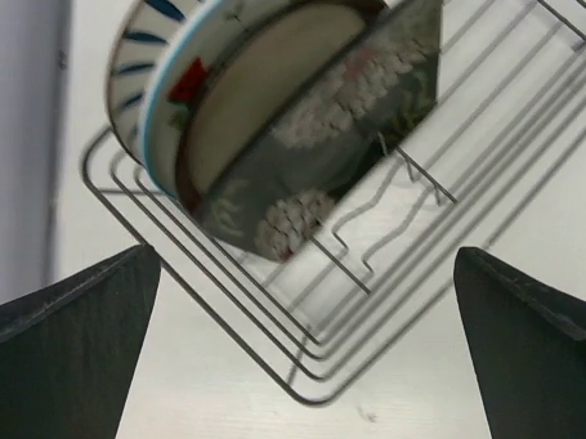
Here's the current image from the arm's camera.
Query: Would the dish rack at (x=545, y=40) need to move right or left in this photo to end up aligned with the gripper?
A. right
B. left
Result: B.
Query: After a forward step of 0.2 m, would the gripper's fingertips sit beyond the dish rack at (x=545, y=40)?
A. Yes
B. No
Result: B.
